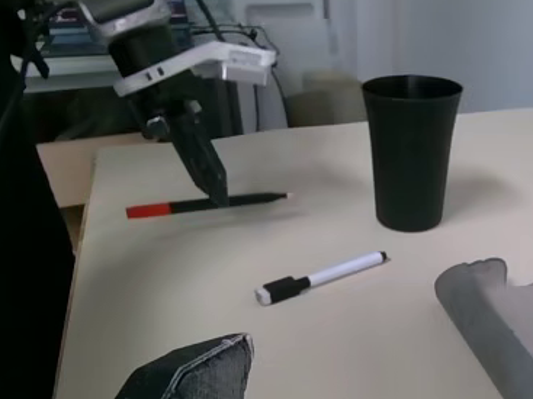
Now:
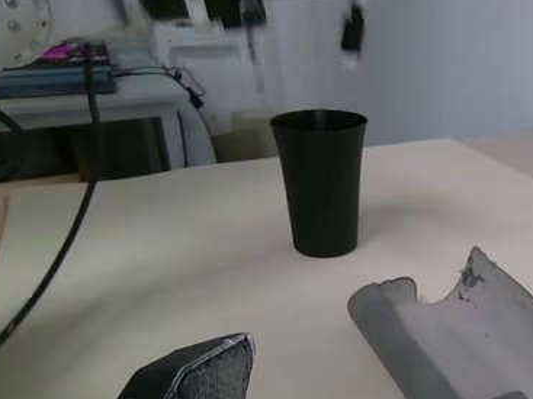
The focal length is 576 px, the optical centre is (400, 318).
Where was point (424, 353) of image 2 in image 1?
[519, 342]
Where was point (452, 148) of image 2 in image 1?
out of view
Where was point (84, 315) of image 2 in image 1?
[170, 280]
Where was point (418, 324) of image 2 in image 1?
[508, 309]
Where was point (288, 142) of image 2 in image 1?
[377, 109]
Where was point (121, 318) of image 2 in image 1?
[205, 285]
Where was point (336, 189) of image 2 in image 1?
[426, 160]
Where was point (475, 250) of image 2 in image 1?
out of view
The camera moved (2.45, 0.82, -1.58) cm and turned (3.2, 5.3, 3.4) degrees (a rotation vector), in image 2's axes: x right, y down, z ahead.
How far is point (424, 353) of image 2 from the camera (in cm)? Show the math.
Same point in image 1: (519, 342)
Lens distortion: small
Without the rotation = (519, 342) rotated by (-3.2, -5.3, -3.4) degrees = (467, 368)
Shift in x = 467 - 424 = 43 px
Pixels from centre = 467 - 400 = 67 px
Depth = (focal length · move right - pixels from centre · move ahead) / shift = (576 · 2.45 - 67 · (-1.58)) / 43 = (1411.2 - (-105.86)) / 43 = 1517.06 / 43 = 35.3 cm
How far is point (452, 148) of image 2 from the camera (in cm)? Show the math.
Same point in image 1: out of view, so can't triangulate
Depth by eye ≈ 82.4 cm
